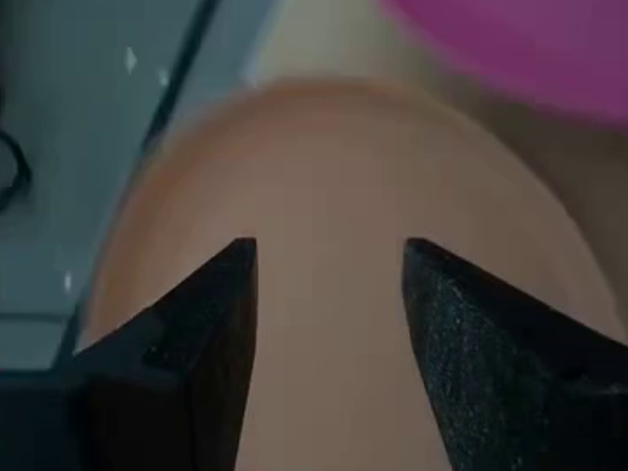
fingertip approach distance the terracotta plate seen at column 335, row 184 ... 8 cm
